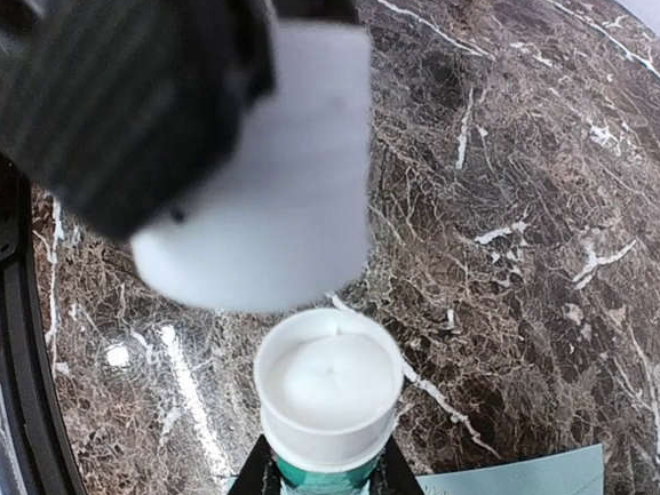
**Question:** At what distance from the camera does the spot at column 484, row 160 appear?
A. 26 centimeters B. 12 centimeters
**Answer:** A

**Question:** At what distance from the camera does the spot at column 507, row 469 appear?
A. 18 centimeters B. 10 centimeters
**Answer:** A

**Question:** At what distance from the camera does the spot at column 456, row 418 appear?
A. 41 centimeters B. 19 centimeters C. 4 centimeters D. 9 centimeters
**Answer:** B

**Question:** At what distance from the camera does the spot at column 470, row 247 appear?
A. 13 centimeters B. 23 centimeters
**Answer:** B

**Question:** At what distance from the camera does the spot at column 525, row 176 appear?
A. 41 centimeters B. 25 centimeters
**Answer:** B

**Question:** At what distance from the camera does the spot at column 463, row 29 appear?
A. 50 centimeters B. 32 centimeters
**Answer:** B

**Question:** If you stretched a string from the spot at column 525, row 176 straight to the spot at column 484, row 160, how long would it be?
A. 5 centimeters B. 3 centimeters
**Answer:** B

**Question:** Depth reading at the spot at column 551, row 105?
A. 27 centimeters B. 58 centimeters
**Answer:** A

